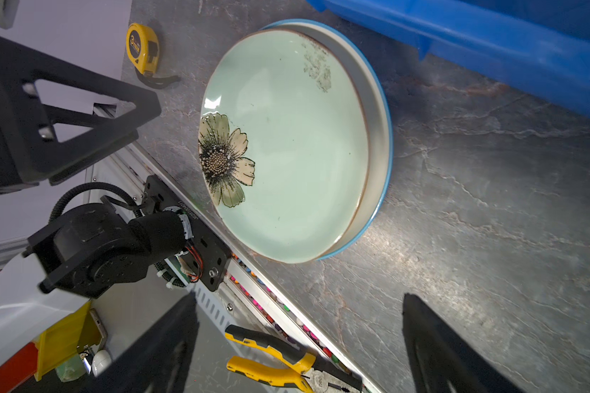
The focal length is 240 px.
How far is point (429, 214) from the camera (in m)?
0.202
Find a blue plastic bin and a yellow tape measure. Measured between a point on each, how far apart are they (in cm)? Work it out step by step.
Blue plastic bin: pixel (536, 26), depth ~ 9.0 cm
Yellow tape measure: pixel (142, 39), depth ~ 33.6 cm
Gap in the image plane ~ 33.2 cm
Depth gap = 33.6 - 9.0 = 24.6 cm
Distance = sqrt(gap in the image plane**2 + depth gap**2) = sqrt(33.2**2 + 24.6**2) = 41.3 cm
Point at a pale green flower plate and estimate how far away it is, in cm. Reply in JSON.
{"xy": [285, 136], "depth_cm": 24.0}
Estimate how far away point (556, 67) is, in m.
0.089
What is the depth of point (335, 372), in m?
0.255
